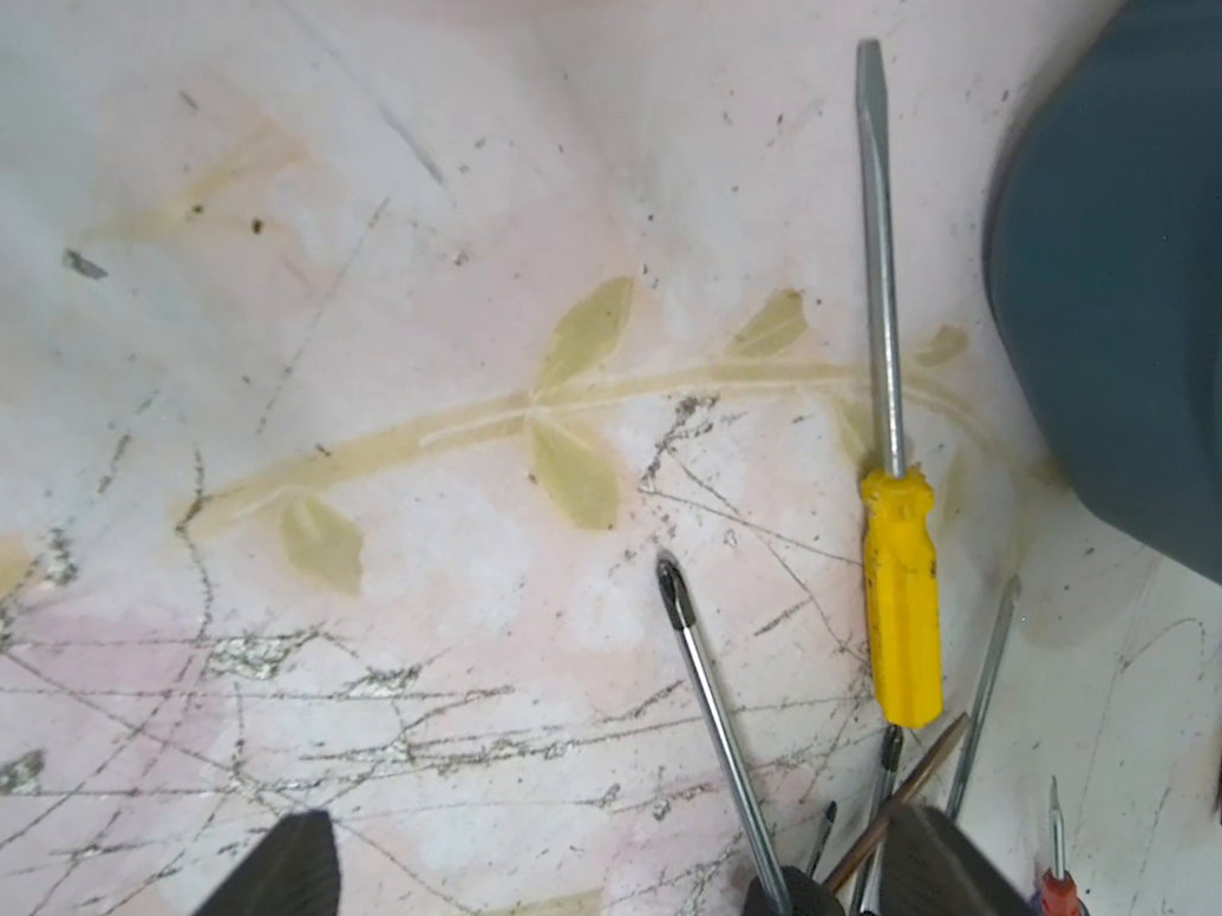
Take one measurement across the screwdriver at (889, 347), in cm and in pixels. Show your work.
Physical span ≈ 15.9 cm
Edge pixels: (876, 41), (907, 726)
Span in pixels = √((907 − 876)² + (726 − 41)²) = 686 px
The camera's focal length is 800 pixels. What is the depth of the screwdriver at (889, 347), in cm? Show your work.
Depth = focal length × physical span / span in pixels = 800 × 15.9 / 686 = 18.5 cm
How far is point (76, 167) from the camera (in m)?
0.107
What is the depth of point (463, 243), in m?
0.136
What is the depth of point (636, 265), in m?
0.153
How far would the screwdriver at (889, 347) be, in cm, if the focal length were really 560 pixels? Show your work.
Depth = focal length × physical span / span in pixels = 560 × 15.9 / 686 = 13.0 cm
